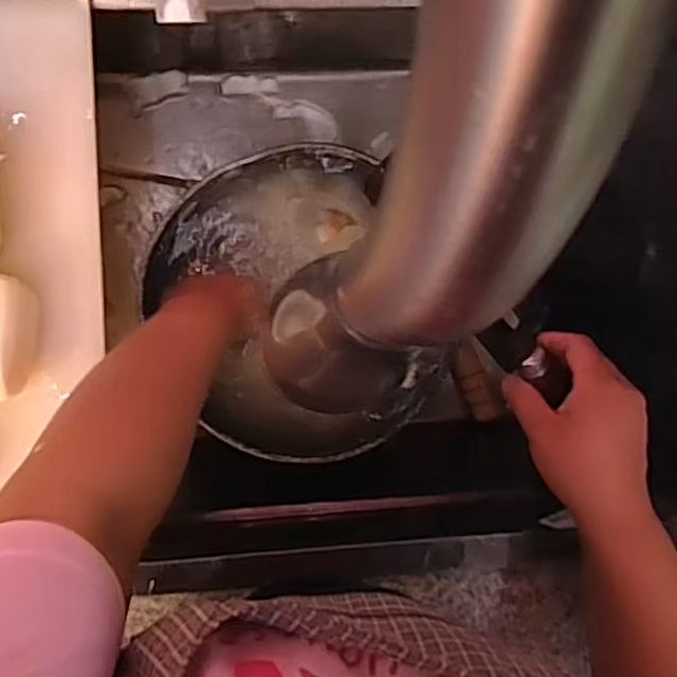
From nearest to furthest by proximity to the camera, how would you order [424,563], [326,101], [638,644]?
1. [638,644]
2. [424,563]
3. [326,101]

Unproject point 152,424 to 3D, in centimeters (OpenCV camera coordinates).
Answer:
(-9.8, 4.5, 36.9)

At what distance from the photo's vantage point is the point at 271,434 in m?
0.528

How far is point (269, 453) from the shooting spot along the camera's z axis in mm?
530

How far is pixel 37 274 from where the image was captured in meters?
0.450

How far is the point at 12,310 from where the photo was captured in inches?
16.51

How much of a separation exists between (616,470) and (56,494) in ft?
1.020

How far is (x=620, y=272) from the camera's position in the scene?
55.4 centimetres

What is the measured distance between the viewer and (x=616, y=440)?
1.415 feet

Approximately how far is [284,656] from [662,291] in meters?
0.371

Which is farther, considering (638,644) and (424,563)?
(424,563)

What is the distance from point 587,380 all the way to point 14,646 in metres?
0.343

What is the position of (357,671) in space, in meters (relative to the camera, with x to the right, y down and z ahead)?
(0.007, 0.139, 0.305)

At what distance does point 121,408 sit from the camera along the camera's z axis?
14.28 inches

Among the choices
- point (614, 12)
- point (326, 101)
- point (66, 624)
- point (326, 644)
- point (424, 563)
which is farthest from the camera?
point (326, 101)

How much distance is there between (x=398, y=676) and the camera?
1.013 ft

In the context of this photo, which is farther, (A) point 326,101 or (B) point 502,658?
(A) point 326,101

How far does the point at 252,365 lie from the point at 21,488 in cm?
22.0

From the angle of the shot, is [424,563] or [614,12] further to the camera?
[424,563]

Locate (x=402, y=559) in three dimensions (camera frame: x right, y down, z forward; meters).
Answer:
(0.043, 0.148, 0.485)

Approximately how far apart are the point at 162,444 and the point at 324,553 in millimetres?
156

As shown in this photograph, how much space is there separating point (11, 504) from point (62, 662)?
90 mm

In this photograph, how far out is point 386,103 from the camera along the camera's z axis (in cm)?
64.8
